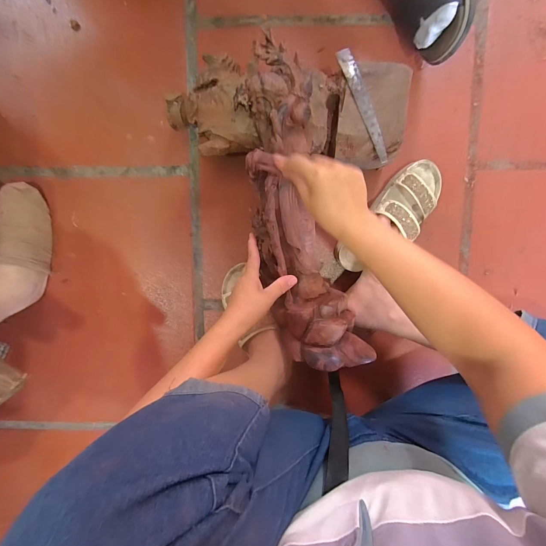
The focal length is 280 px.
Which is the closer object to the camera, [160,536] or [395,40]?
[160,536]

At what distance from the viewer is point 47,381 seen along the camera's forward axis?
60.2cm

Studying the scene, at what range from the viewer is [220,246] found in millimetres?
551

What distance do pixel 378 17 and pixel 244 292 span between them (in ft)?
1.748

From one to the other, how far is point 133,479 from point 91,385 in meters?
0.534

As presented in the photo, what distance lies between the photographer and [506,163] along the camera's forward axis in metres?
0.494

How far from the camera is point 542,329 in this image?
0.369 m

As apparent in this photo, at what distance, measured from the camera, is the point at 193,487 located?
168 mm

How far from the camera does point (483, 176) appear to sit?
503 mm

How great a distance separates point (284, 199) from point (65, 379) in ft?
1.909

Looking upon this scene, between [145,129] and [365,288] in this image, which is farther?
[145,129]

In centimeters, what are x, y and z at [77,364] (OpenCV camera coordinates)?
(-39.5, 18.8, 58.6)

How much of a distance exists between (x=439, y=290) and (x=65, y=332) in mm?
665

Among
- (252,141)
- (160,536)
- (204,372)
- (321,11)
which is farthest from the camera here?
(321,11)

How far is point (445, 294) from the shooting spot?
0.882 feet

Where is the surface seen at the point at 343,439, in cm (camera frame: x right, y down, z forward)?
(8.9, 20.8, 34.1)

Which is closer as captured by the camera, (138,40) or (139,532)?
(139,532)

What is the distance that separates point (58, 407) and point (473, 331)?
0.768 metres

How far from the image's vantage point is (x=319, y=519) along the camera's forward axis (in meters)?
0.208

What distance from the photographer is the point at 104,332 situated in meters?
0.573

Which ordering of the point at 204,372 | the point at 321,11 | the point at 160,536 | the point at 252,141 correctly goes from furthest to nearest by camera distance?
the point at 321,11, the point at 252,141, the point at 204,372, the point at 160,536

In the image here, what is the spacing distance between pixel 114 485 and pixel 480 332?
0.967ft

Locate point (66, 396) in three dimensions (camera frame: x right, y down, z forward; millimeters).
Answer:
(-427, 258, 599)
